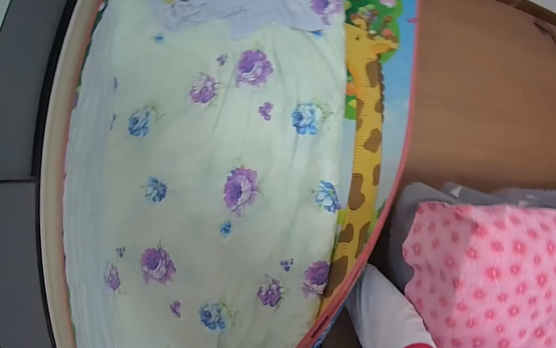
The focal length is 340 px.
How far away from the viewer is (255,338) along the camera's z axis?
96.0 cm

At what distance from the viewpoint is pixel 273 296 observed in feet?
3.196

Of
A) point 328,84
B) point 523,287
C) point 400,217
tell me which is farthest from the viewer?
point 328,84

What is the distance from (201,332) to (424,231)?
76.6cm

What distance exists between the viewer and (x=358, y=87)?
1031mm

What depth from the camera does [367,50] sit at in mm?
1026

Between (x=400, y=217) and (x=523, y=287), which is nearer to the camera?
(x=523, y=287)

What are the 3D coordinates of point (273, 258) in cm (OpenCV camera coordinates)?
(-1.7, 25.0, 99.1)

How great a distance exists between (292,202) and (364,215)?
0.213 meters

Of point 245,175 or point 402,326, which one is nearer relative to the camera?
point 402,326

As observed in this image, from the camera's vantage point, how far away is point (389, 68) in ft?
3.274

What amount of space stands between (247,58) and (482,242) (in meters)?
0.828

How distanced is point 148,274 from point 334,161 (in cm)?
69.2

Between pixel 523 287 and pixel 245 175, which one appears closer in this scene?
pixel 523 287

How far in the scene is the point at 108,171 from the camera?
39.76 inches

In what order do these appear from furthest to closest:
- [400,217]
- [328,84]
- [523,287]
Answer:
[328,84], [400,217], [523,287]

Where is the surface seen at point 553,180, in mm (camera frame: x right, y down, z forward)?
(1148, 18, 1066)

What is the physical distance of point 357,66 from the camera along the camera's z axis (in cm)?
103.3

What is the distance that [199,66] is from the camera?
0.992m

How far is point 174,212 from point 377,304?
0.652 meters

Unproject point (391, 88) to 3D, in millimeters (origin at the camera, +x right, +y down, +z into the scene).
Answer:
(348, -273, 991)

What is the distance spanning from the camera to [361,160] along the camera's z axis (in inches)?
38.82

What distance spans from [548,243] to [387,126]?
58.9 centimetres
